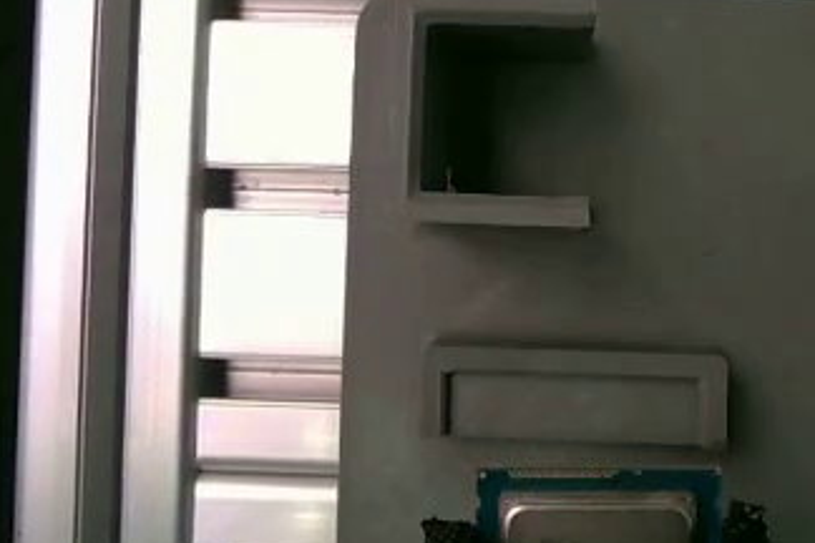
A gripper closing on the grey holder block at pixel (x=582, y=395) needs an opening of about 17mm.
